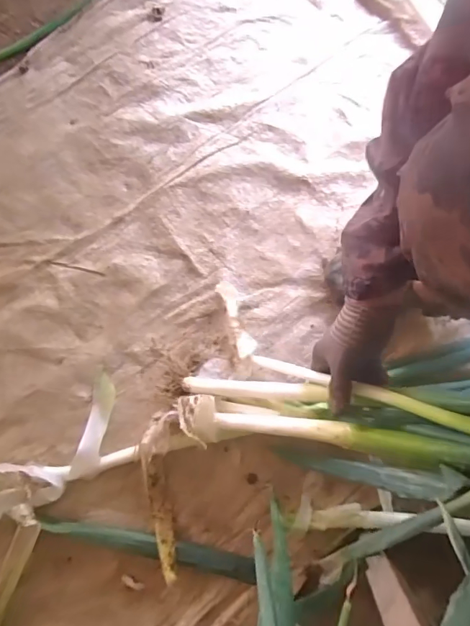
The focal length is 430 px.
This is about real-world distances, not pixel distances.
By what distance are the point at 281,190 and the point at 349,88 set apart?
0.229 m

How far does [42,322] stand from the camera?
0.680 meters

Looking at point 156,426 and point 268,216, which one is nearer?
point 156,426

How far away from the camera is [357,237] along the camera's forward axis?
41.3 cm

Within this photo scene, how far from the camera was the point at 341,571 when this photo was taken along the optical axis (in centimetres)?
56.0

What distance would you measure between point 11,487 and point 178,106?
0.627 meters

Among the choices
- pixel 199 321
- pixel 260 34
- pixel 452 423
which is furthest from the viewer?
pixel 260 34

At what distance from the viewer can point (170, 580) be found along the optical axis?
0.580m

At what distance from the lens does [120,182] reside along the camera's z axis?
70.7 cm

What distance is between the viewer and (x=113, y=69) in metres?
0.732

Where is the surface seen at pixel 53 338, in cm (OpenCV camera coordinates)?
(-27.3, 3.3, 67.6)

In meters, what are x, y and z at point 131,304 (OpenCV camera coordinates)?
(-0.158, -0.019, 0.673)

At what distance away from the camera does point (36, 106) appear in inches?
29.35

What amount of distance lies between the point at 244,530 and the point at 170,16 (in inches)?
33.87

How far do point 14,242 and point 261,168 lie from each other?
1.384ft

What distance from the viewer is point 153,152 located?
0.705m

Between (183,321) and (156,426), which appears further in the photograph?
(183,321)

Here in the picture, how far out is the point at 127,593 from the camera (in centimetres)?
60.9

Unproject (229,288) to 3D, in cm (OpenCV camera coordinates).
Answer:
(-0.6, -4.1, 65.6)

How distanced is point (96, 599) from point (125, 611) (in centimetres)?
4.1

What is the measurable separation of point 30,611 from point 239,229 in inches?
22.88

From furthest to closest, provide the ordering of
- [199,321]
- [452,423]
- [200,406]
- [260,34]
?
[260,34] → [199,321] → [200,406] → [452,423]

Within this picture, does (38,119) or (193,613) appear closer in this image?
(193,613)
